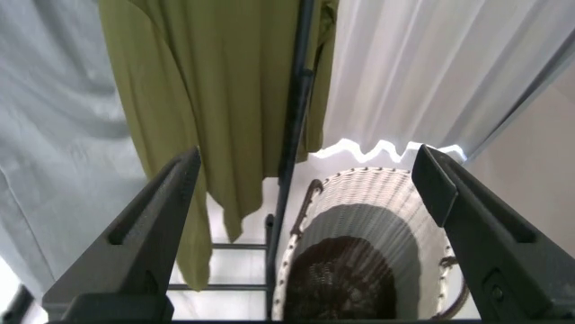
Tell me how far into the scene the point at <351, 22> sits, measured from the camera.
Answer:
It's 100.3 cm away.
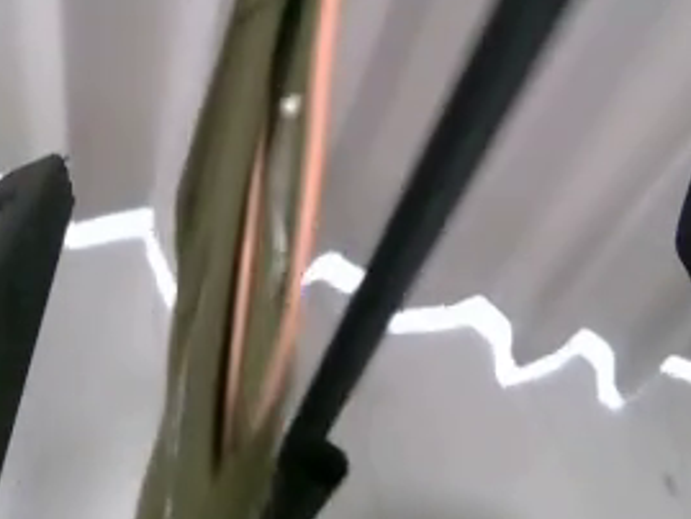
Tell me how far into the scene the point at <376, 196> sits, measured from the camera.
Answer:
It's 121.0 cm away.
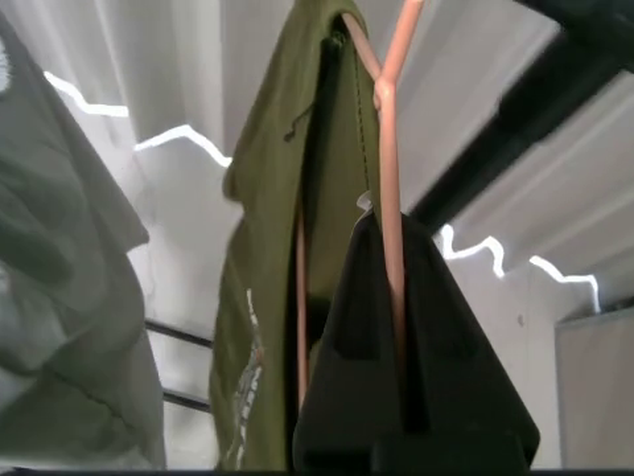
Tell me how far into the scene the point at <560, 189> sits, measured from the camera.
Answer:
It's 101.8 cm away.
